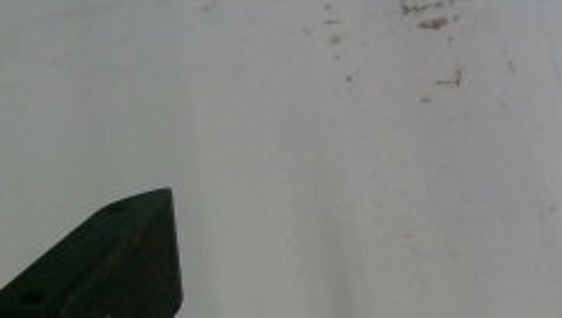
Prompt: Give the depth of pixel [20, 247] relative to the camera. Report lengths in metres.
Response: Its depth is about 0.256 metres.

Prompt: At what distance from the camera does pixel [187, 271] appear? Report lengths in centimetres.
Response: Estimated at 25.0 centimetres.

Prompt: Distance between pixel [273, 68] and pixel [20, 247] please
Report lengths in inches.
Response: roughly 5.8 inches

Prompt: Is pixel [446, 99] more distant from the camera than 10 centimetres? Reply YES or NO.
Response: YES

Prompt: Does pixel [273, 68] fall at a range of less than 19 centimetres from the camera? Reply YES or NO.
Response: NO

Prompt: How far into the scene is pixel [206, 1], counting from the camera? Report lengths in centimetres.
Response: 28.4 centimetres.

